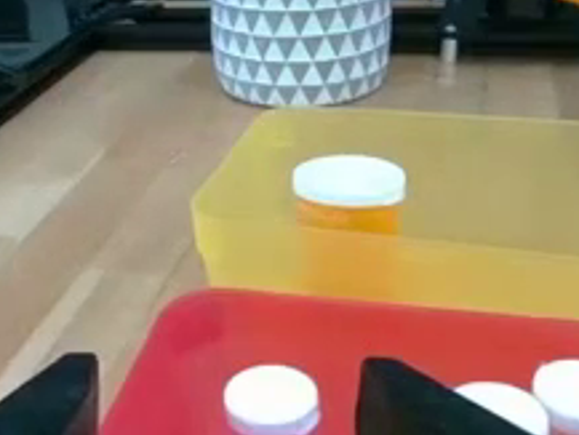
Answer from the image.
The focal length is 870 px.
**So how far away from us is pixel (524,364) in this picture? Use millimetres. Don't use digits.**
two hundred seventy-six millimetres

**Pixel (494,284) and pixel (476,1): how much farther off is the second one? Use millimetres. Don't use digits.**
four hundred fourteen millimetres

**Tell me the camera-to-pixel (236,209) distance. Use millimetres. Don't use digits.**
three hundred seventy-eight millimetres

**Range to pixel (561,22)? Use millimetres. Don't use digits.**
seven hundred twelve millimetres

